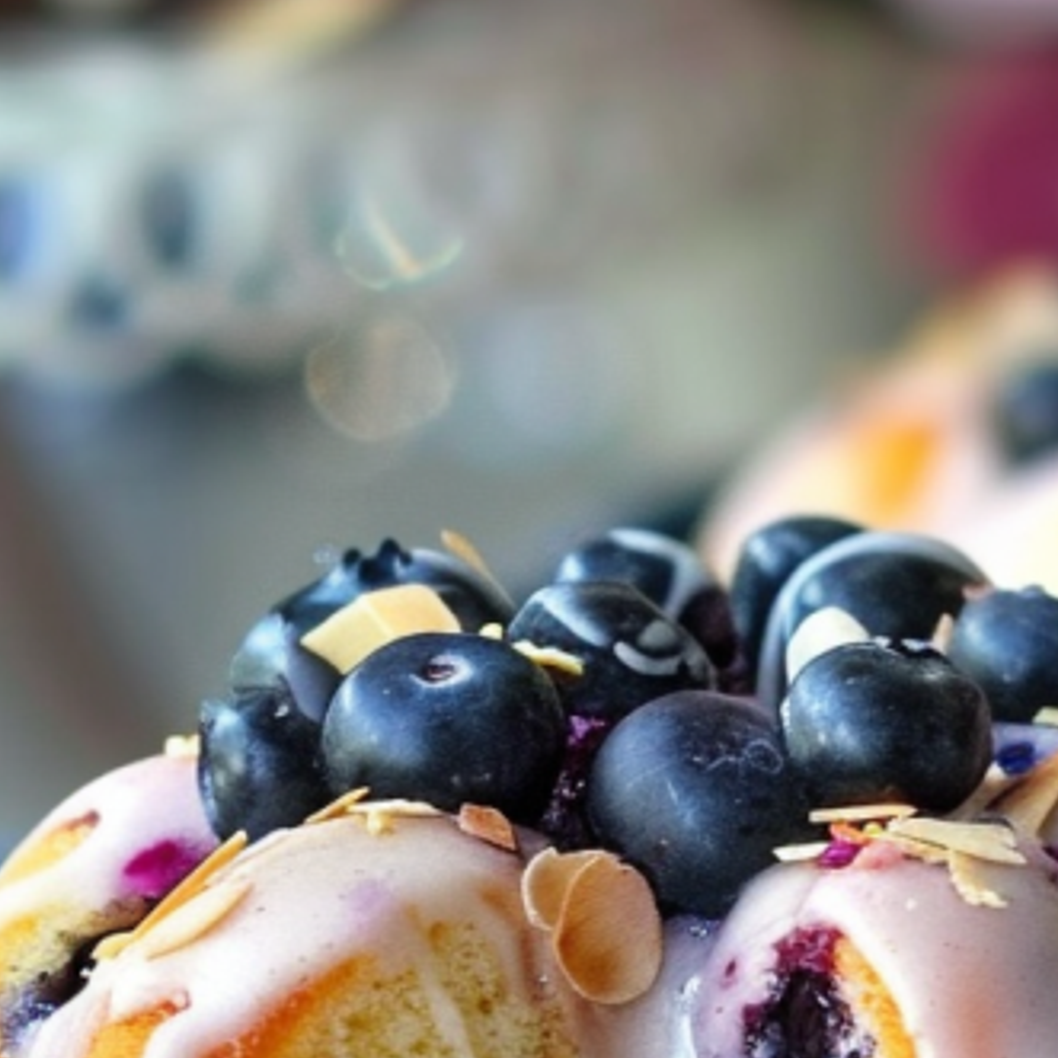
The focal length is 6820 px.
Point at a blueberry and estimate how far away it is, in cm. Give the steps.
Position in the image: (340, 592)
Endpoints: (231, 669), (484, 567)
Size in the image = √((484 - 231)² + (669 - 567)²) = 273 px
Physical size ≈ 1.7 cm
Distance from the camera = focal length × physical size / size in the image = 6820 × 1.7 / 273 = 42.5 cm
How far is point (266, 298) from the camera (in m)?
0.595
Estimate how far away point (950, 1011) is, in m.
0.390
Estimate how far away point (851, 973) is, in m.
0.393
